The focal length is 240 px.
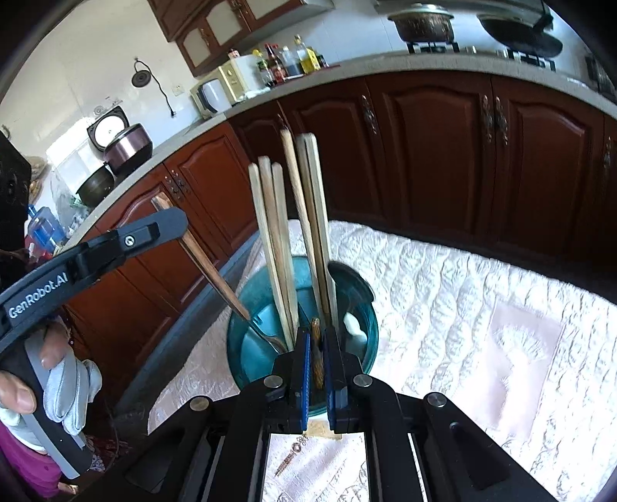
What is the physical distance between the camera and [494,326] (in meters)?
0.199

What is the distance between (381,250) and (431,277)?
7.4 centimetres

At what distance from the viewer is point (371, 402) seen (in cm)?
6.5

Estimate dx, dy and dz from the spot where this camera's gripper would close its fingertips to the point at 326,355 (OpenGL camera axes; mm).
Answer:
(6, 2, 31)

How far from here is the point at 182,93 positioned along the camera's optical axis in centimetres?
112.0

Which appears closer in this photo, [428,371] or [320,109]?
[428,371]

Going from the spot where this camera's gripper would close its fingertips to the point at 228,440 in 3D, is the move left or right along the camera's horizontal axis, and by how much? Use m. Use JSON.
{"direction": "left", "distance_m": 0.023}

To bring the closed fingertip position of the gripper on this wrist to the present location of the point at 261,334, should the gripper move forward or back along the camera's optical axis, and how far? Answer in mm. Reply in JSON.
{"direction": "forward", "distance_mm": 75}

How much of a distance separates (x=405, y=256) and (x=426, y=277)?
37 millimetres

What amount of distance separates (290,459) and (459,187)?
86.9 cm

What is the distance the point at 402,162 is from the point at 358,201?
1.022 feet

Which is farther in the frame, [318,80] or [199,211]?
[199,211]

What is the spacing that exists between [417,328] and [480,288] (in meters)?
0.087

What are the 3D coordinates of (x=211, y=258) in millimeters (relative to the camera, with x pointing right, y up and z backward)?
(-536, 86, -1208)

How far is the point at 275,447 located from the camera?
0.705 feet

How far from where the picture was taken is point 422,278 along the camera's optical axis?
0.256 m

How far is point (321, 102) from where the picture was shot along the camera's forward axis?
0.706 meters

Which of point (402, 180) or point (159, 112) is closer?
point (402, 180)

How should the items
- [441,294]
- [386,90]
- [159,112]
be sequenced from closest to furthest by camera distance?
[441,294], [386,90], [159,112]

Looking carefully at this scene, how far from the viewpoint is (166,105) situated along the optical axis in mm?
1077

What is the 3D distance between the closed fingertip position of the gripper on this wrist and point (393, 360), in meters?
0.160

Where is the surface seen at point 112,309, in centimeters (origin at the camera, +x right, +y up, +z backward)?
(-94.6, -16.5, -83.4)

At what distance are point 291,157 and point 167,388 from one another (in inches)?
15.33

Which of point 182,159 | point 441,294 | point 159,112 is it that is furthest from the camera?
point 159,112

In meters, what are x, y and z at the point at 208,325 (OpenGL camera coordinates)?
(-0.540, -0.267, -1.151)

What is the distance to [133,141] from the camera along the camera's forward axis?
740mm

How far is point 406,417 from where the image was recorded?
0.201 ft
